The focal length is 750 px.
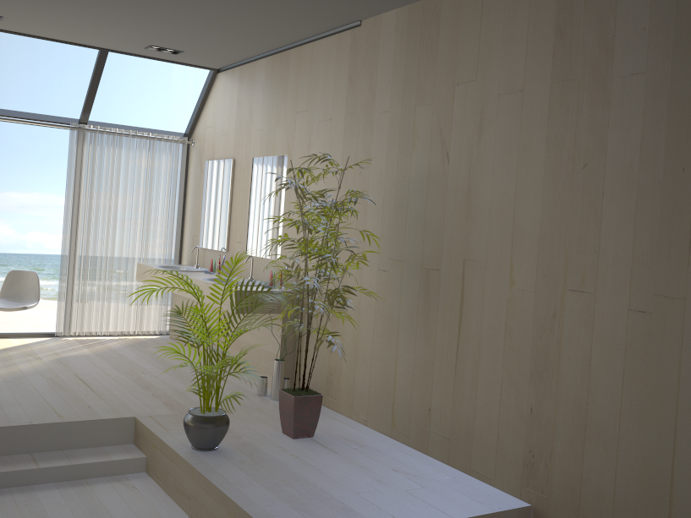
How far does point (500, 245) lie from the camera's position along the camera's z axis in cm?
401

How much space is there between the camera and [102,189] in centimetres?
739

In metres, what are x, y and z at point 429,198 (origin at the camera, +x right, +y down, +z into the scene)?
(0.50, -0.37, 4.52)

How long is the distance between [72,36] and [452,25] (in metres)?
3.59

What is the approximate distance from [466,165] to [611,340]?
1.33 meters

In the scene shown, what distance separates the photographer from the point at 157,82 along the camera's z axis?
1726cm

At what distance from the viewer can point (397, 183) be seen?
478 centimetres

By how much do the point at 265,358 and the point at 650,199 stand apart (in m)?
3.49

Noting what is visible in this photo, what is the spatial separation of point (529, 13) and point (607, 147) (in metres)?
0.92

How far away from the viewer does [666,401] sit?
3.17m

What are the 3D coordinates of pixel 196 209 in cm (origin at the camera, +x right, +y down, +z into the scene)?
(-153, -51, 766)

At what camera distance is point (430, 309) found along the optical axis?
447 centimetres

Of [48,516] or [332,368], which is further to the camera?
[332,368]

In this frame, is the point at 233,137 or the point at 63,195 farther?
the point at 63,195

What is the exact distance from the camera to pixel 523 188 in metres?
3.88

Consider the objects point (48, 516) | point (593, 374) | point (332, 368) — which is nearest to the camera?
point (593, 374)

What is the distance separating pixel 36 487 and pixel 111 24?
11.6 feet

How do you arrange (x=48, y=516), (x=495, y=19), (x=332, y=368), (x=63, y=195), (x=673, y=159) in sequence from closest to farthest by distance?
(x=673, y=159) → (x=48, y=516) → (x=495, y=19) → (x=332, y=368) → (x=63, y=195)

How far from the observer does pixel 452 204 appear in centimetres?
434

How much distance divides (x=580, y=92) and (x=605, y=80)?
0.15 m

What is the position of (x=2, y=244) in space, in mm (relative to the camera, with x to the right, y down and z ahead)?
(-7558, -317, 16333)

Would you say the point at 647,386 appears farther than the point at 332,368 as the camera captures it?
No

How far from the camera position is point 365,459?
4282 mm
